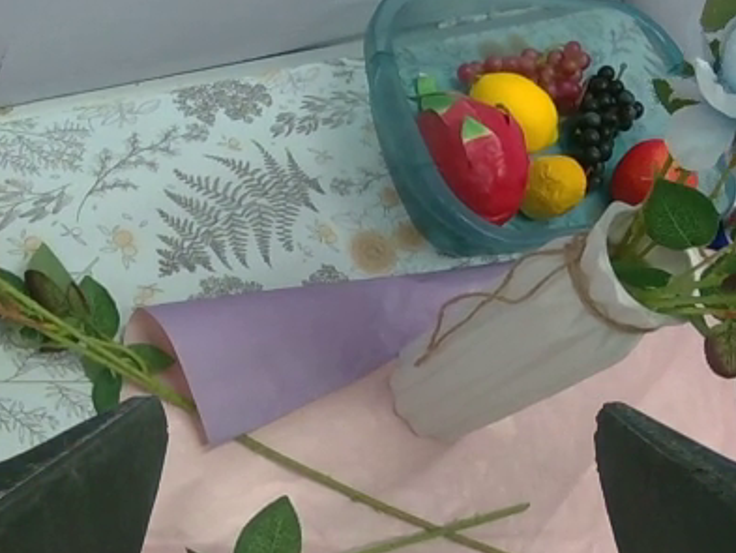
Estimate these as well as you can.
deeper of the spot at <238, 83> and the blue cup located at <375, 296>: Not found.
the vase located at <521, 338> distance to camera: 0.419 meters.
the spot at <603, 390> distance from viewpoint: 0.641 meters.
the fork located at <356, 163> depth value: No fork in view.
